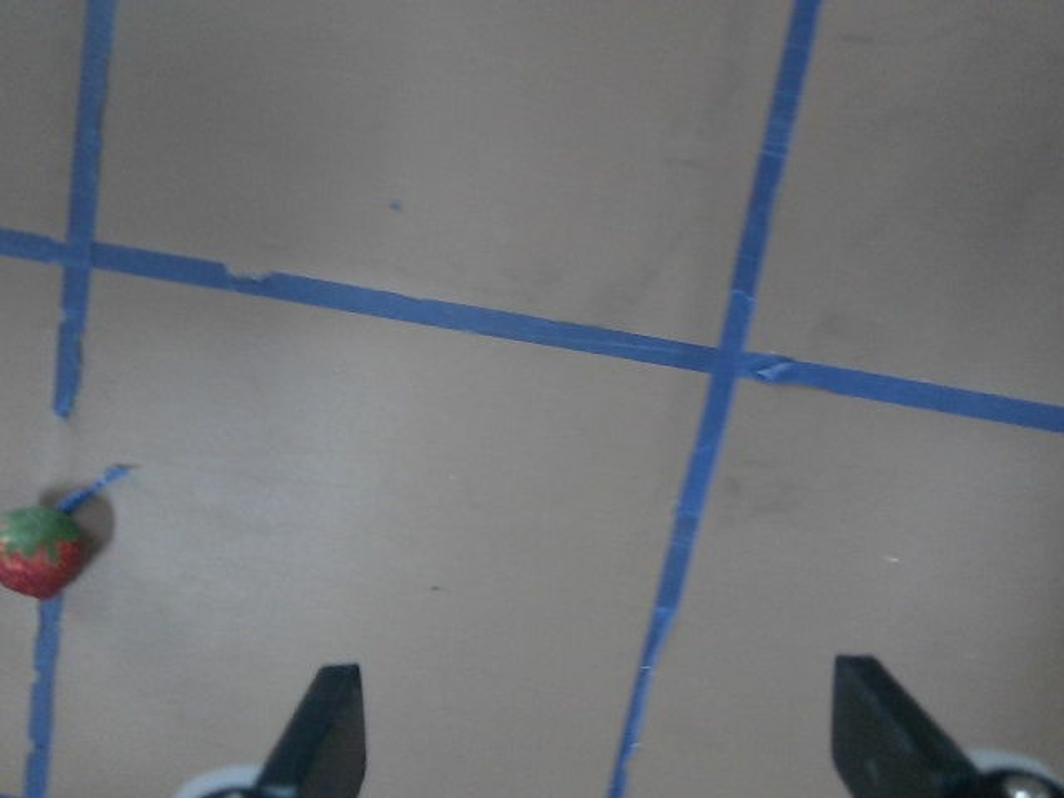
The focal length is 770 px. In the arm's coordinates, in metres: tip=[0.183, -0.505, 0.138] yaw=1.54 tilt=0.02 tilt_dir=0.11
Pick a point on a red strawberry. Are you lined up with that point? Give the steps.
Red strawberry: at (42, 544)
Going straight down, the gripper lands at: (568, 504)
Error right in the image ≈ -0.192 m
Error up in the image ≈ -0.003 m
Image right, in the arm's axes = (cos(yaw), sin(yaw)) = (cos(1.54), sin(1.54)) = (0.031, 1.000)
Image up, in the arm's axes = (-sin(yaw), cos(yaw)) = (-1.000, 0.031)
Move = error right × image right + error up × image up = -0.192 × (0.031, 1.000) + (-0.003) × (-1.000, 0.031) = (-0.003, -0.192) m
Target = tip + move = (0.183, -0.505) + (-0.003, -0.192) = (0.180, -0.697) m
Length of the move = √((-0.003)² + (-0.192)²) = 0.192 m
Lined up (within 0.02 m)? 0.192 ≥ 0.02, so no
